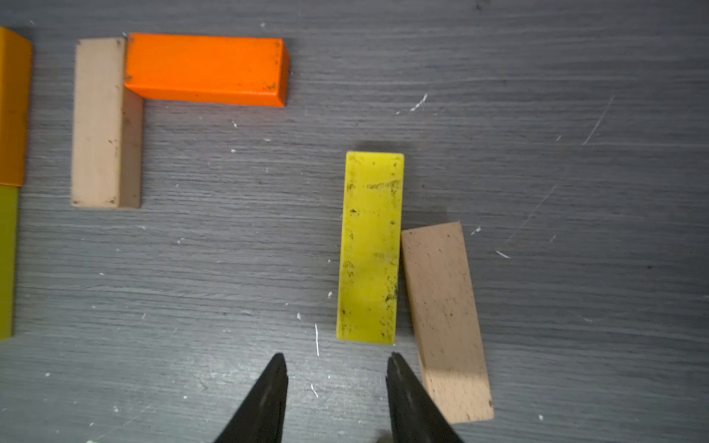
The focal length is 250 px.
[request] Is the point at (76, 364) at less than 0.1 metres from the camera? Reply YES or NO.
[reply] NO
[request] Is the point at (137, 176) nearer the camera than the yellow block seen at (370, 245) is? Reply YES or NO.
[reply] NO
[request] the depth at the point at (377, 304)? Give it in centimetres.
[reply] About 12.3 centimetres from the camera.
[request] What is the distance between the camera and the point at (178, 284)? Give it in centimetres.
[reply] The depth is 14.9 centimetres.
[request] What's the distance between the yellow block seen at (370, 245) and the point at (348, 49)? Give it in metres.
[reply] They're about 0.106 metres apart.
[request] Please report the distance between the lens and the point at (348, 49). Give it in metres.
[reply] Somewhere near 0.143 metres.
